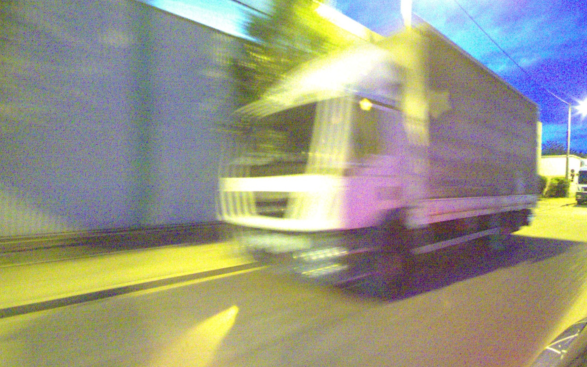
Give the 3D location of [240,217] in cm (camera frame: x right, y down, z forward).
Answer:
(-80, 50, 497)

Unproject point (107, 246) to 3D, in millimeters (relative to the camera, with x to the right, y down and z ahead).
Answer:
(-3927, 1288, 6922)

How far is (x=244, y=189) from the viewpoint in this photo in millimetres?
4985

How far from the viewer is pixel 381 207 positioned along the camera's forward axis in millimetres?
4364

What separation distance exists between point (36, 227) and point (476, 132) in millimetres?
9439

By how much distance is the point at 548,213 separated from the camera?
17.4 metres

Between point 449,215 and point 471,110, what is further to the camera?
point 471,110

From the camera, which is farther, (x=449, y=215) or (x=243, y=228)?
(x=449, y=215)

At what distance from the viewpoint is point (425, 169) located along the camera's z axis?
4856 mm

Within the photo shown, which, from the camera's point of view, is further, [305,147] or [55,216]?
[55,216]

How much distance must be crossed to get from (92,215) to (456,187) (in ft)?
26.5

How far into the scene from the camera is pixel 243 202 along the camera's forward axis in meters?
5.03

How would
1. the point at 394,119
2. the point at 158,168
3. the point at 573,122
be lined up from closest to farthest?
the point at 394,119 < the point at 158,168 < the point at 573,122

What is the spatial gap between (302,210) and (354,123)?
4.41 ft

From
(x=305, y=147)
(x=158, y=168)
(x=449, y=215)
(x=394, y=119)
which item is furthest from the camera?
(x=158, y=168)

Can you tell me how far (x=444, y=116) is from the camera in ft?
17.5

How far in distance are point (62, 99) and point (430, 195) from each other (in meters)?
8.07

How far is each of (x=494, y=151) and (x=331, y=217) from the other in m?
5.04

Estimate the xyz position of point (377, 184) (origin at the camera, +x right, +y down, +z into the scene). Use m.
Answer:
(1.10, 0.02, 4.31)

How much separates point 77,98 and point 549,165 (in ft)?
151

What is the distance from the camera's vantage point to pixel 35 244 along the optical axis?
6.72 meters

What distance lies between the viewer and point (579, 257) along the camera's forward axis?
6.99 metres

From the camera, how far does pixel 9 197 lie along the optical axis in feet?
22.9
